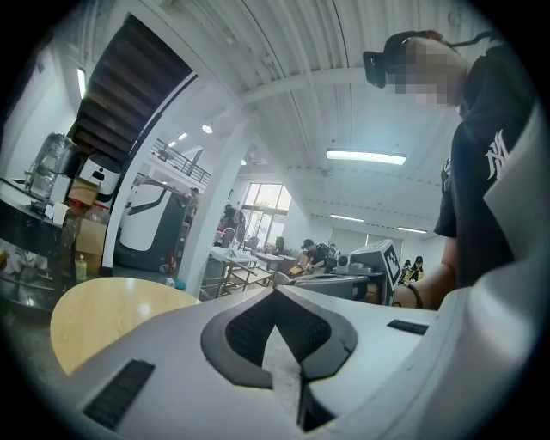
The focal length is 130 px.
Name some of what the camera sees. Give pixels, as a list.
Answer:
- table (103,313)

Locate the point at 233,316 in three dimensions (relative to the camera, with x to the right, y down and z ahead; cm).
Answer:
(-2.4, 5.7, 6.4)

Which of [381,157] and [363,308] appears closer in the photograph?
[363,308]

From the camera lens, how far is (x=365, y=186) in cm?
219.5

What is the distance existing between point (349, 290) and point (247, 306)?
0.434 feet

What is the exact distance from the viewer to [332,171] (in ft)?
7.458

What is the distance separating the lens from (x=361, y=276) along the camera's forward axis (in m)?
0.158

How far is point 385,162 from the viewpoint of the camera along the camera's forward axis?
4.885ft

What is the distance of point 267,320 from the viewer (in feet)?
0.309

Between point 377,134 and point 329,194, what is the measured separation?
75.99 inches

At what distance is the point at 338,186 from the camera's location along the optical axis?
2.635 m

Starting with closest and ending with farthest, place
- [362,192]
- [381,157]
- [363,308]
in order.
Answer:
[363,308] < [381,157] < [362,192]

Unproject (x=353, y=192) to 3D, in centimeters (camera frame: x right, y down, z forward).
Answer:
(173.7, -60.5, 255.7)

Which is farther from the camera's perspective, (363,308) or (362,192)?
(362,192)

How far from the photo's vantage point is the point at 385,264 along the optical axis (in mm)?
148

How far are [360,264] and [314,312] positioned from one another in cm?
16.1

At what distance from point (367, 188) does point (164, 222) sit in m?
3.386

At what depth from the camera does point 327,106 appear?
43.54 inches
